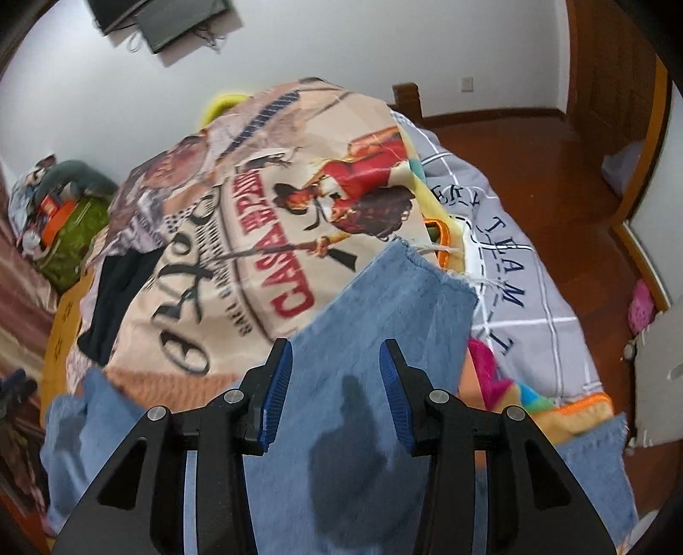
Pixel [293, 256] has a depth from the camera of 9.6 inches.
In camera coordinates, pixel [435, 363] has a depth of 6.8 inches.
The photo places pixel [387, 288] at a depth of 8.7 inches.
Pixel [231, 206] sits 10.9 inches from the camera.
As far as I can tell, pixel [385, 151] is 11.0 inches from the camera.
